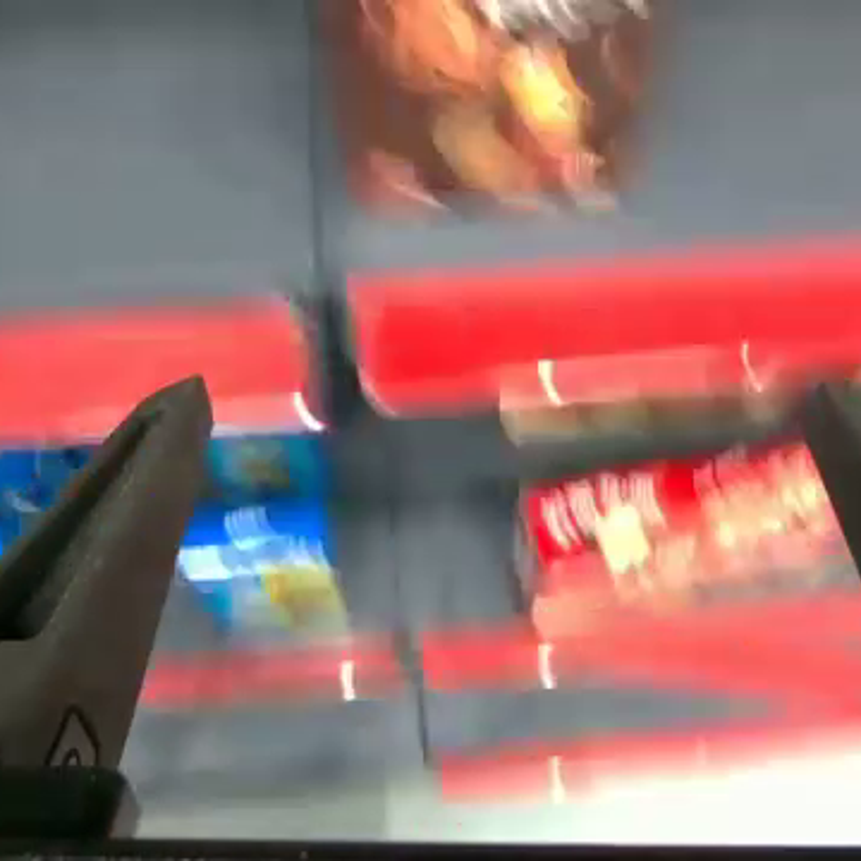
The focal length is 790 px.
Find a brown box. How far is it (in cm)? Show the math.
Location: (491, 84)
Endpoints: (338, 105), (637, 105)
Span in pixels = 637 − 338 = 299 px
True span ≈ 8.9 cm
Depth = focal length × true span / span in pixels = 790 × 8.9 / 299 = 23.5 cm
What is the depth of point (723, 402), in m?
0.66
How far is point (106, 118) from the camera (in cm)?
29.2
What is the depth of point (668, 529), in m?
0.52
